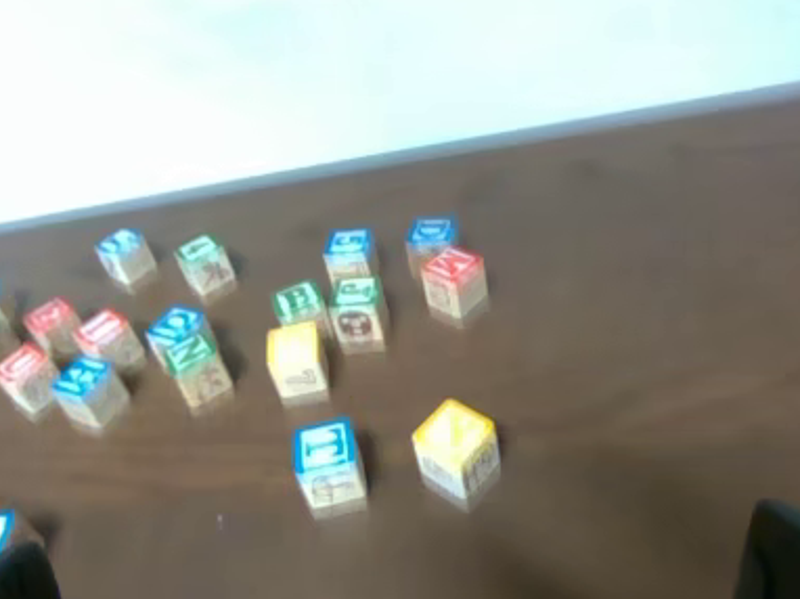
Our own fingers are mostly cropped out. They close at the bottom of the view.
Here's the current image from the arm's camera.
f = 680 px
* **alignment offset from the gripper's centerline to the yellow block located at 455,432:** right by 3.7 cm and down by 10.8 cm
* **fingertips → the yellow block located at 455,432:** 23.6 cm
